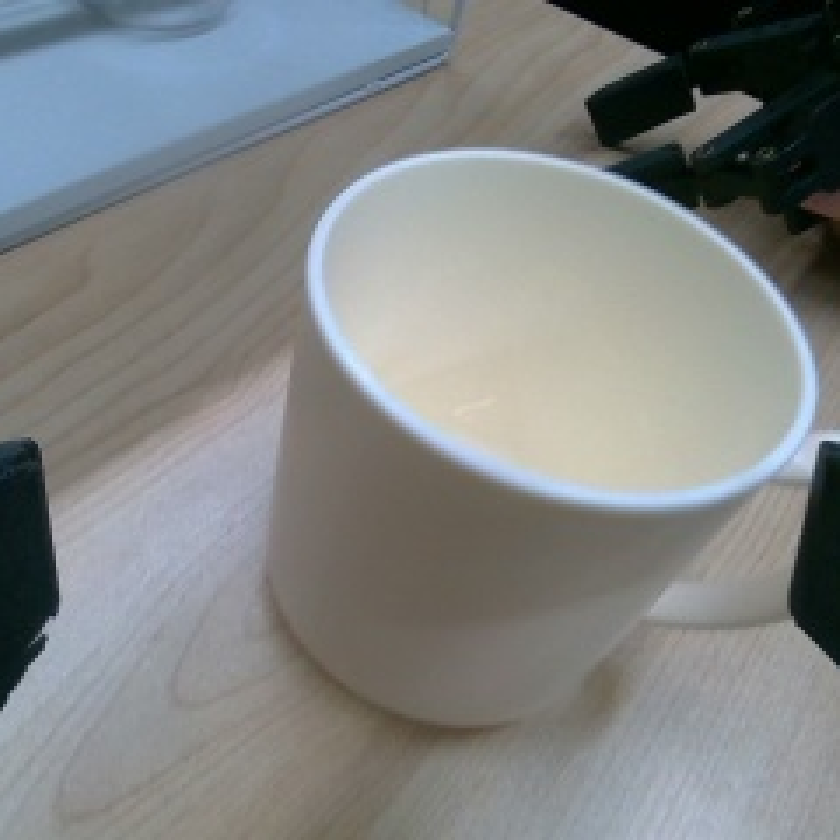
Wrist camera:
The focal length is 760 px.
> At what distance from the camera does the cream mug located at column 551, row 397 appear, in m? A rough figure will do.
0.18 m
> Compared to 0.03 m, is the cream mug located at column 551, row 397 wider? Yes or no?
yes
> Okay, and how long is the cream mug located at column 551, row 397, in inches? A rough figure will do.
4 in
